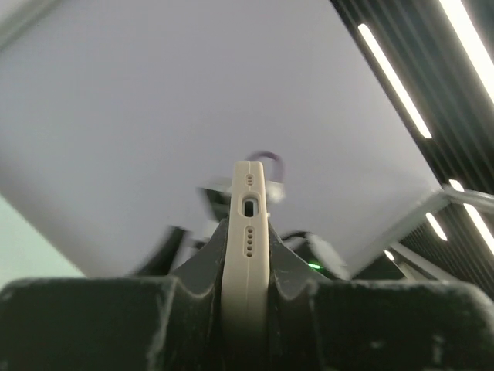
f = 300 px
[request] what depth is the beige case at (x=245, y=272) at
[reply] That's 3.6 inches.
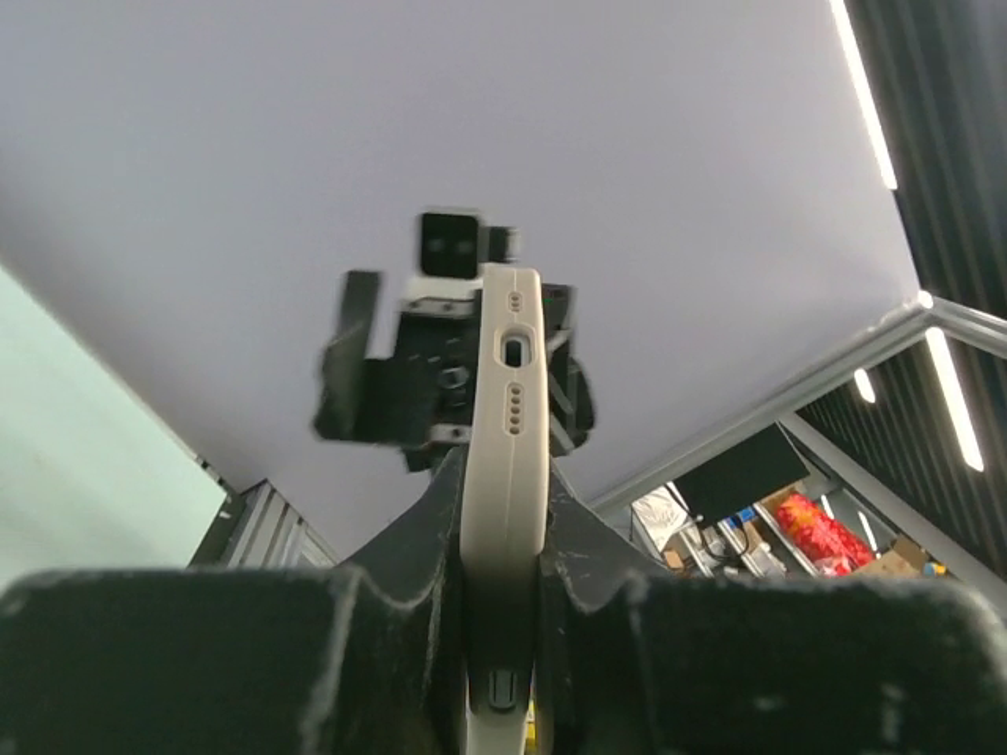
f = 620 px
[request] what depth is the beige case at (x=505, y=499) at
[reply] That's 3.9 inches.
